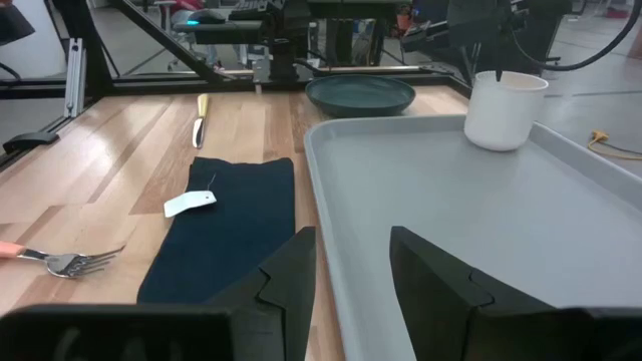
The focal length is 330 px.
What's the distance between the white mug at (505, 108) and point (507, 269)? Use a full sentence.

The estimated distance from point (507, 269) to the white mug at (505, 108) is 0.229 metres.

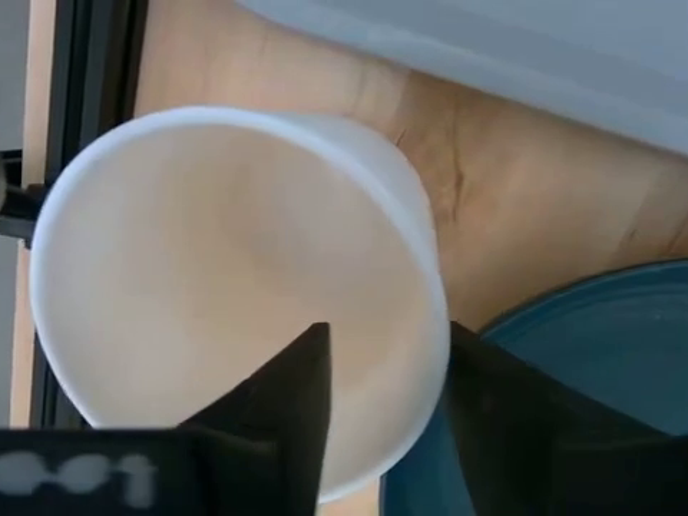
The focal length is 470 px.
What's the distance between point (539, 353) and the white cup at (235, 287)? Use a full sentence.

The estimated distance from the white cup at (235, 287) to point (539, 353) is 0.104 metres.

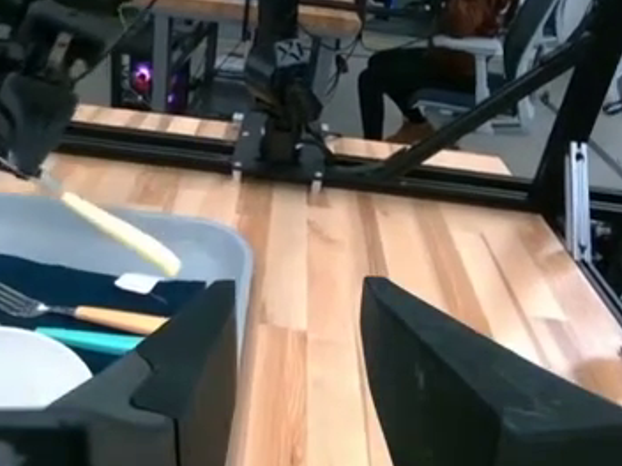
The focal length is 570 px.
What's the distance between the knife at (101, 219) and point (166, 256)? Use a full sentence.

The estimated distance from point (166, 256) to the knife at (101, 219) is 0.087 metres.

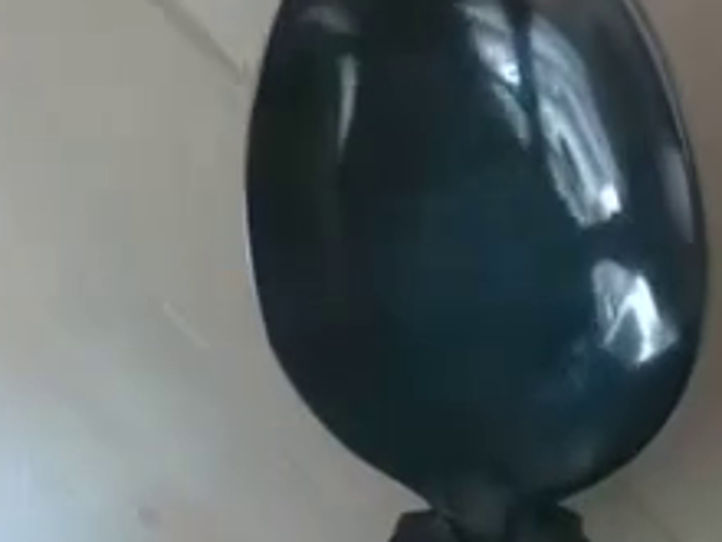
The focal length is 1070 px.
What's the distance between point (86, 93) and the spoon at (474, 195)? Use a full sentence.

The estimated distance from the spoon at (474, 195) to point (86, 93) is 0.047 metres.

